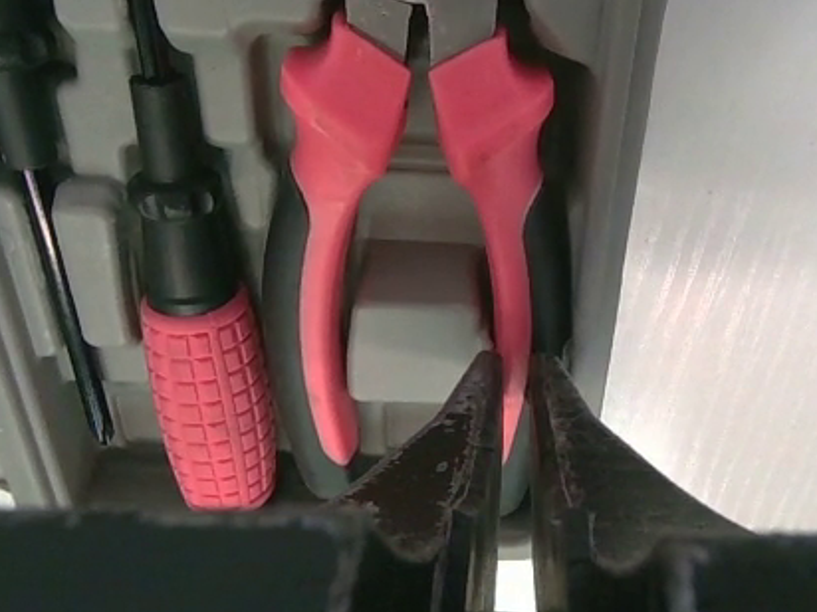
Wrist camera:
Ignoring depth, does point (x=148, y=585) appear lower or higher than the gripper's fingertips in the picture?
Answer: lower
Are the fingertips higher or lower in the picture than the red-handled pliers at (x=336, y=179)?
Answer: lower
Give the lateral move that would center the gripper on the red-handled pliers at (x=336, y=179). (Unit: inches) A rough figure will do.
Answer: left by 1
